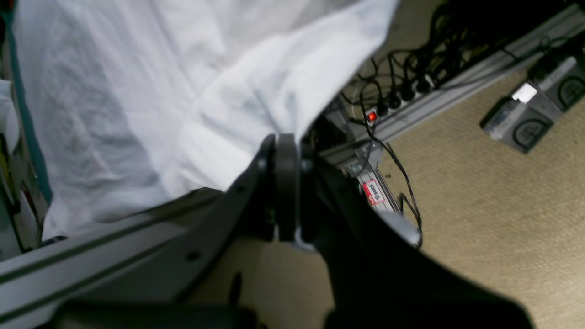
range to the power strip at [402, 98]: 67.0 cm.
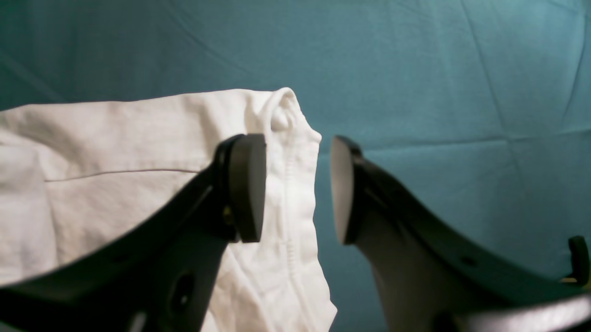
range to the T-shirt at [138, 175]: 19.4 cm.
